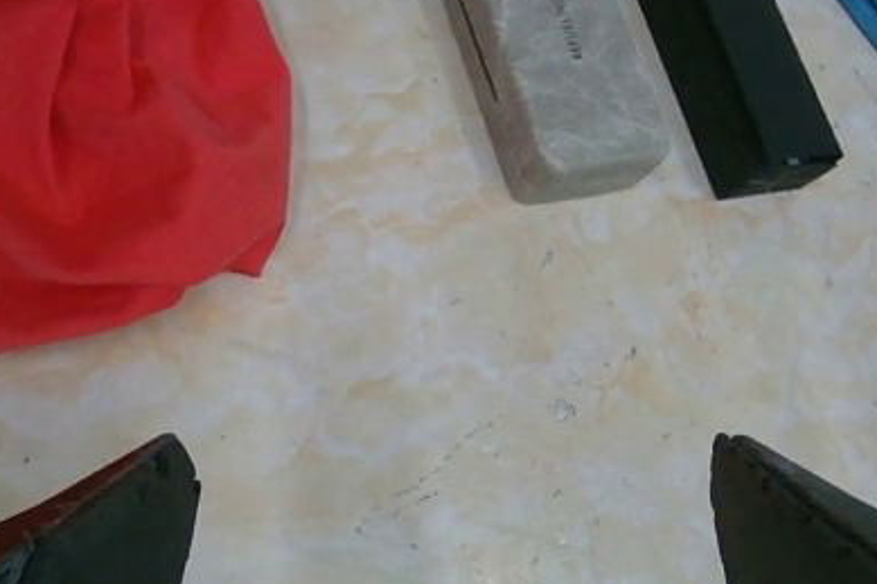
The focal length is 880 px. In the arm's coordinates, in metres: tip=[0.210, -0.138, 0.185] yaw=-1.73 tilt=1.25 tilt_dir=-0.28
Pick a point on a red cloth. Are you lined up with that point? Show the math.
Red cloth: pixel (3, 91)
Where the gripper would land if lowered vertically: (293, 570)
Error right in the image ≈ -0.110 m
Error up in the image ≈ 0.144 m
Image right, in the arm's axes = (cos(yaw), sin(yaw)) = (cos(-1.73), sin(-1.73)) = (-0.159, -0.987)
Image up, in the arm's axes = (-sin(yaw), cos(yaw)) = (0.987, -0.159)
Move = error right · image right + error up · image up = -0.110 · (-0.159, -0.987) + 0.144 · (0.987, -0.159) = (0.160, 0.086) m
New position = tip + move = (0.210, -0.138) + (0.160, 0.086) = (0.370, -0.052) m
Distance to move = √(0.160² + 0.086²) = 0.182 m
Lined up (within 0.02 m)? 0.182 ≥ 0.02, so no
